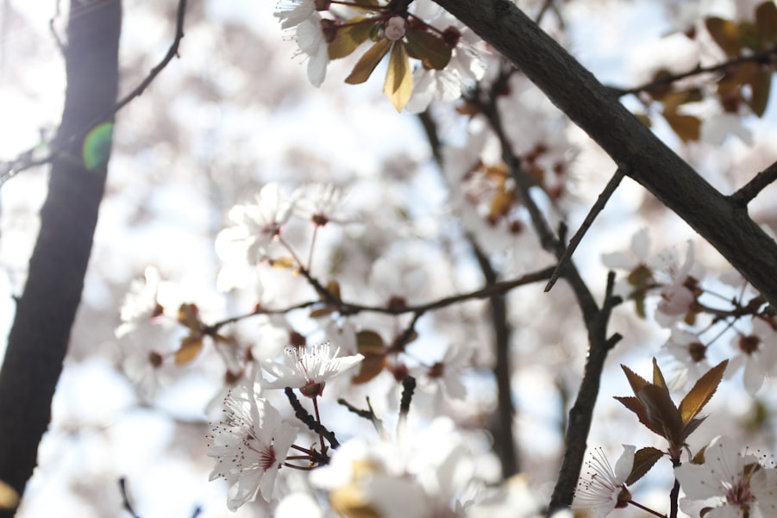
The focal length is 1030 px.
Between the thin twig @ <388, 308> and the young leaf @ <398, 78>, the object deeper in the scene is the thin twig.
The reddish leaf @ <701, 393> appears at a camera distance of 25.0 cm.
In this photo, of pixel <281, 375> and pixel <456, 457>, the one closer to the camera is pixel <456, 457>.
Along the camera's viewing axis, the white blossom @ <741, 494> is 24.9 cm out.
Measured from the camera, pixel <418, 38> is 28.3 cm away.
